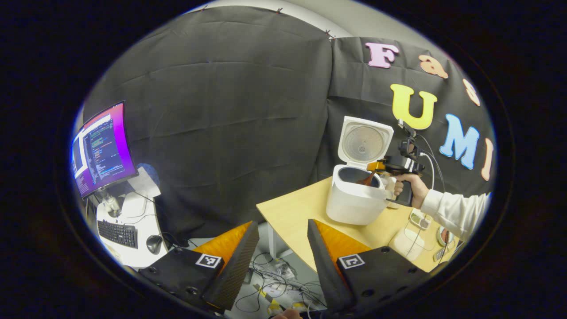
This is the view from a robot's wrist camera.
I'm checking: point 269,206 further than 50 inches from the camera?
No

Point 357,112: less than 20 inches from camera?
No

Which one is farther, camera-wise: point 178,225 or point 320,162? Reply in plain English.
Comparing point 178,225 with point 320,162, the object at greater depth is point 320,162.

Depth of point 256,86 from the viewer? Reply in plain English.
From the viewpoint of this photo, point 256,86 is 29.8 inches away.

